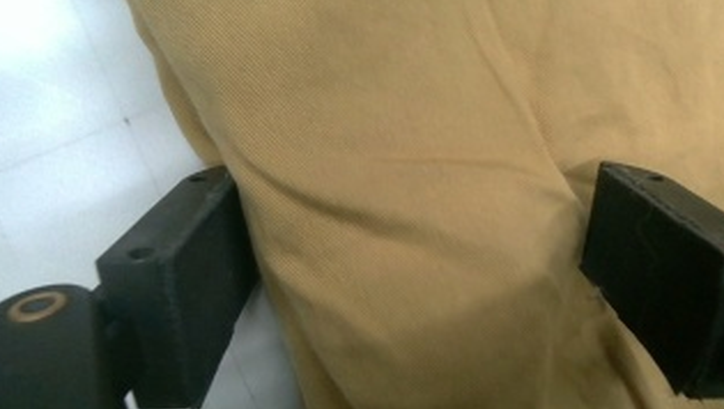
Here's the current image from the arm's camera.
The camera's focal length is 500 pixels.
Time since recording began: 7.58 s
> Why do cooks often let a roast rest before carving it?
Resting helps the meat keep more of its juices when it is cut.
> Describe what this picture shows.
A close-up from a gripper camera shows two black jaws at the sides with tan fabric between them, above a pale surface.
> need distance the spot at (339, 67) to the cloth at (428, 230)
(Unit: millimeters)
34mm
> quick check: the spot at (690, 53) or the spot at (339, 67) closer to cam?
The spot at (339, 67) sits closer.
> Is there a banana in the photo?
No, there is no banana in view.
> How far is the cloth at (428, 230) from where the picture was taken? (Unit: millimeters)
92mm or so.
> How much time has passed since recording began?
7.58 s
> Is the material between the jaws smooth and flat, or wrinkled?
It is wrinkled, with several creases running through it.
